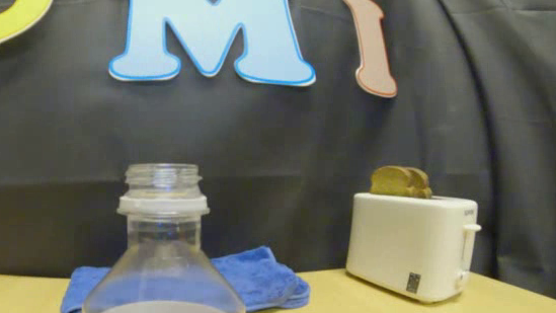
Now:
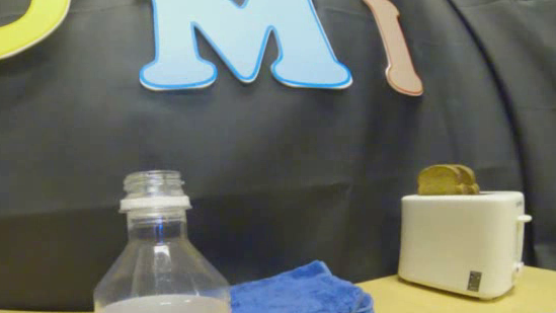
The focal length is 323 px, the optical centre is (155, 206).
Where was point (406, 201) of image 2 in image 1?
[358, 198]
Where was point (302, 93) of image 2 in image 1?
[264, 89]
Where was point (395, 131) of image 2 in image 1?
[361, 130]
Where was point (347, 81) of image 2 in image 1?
[311, 79]
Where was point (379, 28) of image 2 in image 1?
[356, 30]
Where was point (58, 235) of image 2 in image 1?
[27, 207]
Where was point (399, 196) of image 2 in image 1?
[353, 193]
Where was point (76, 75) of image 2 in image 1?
[55, 63]
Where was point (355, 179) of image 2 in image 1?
[310, 173]
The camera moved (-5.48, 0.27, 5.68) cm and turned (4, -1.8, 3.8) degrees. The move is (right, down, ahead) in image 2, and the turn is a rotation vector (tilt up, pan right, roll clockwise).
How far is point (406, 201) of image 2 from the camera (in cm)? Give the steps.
In image 1: (358, 198)
Lens distortion: too large to triangulate
Estimated depth ~ 46.7 cm
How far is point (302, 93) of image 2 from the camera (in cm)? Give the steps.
In image 1: (264, 89)
Lens distortion: too large to triangulate
Estimated depth ~ 50.5 cm
